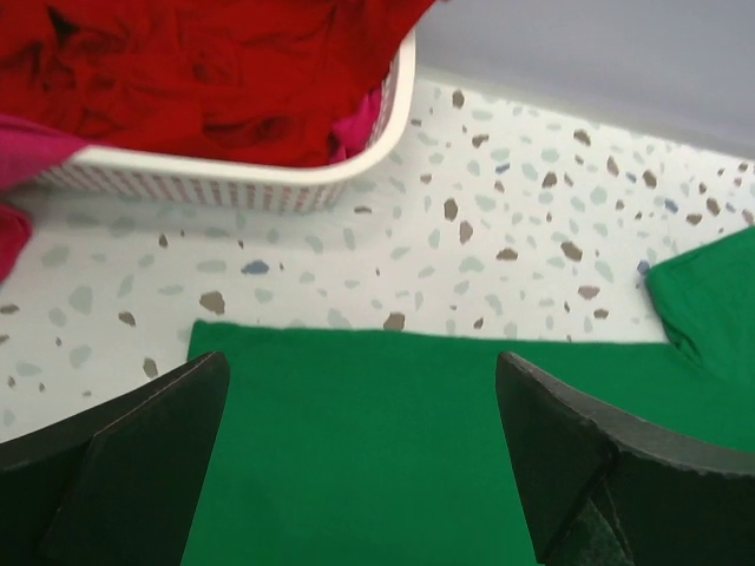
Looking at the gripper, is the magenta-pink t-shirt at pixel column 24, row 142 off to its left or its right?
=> left
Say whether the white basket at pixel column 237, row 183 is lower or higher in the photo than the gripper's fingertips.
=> higher
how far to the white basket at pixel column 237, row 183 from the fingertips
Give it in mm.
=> approx. 188mm
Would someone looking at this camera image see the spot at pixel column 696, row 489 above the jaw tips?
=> no
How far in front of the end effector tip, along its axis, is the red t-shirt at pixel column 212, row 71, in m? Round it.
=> approx. 0.25m
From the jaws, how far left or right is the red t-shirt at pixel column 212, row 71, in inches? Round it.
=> left: 4in
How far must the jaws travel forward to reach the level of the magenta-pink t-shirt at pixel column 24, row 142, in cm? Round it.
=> approx. 14cm
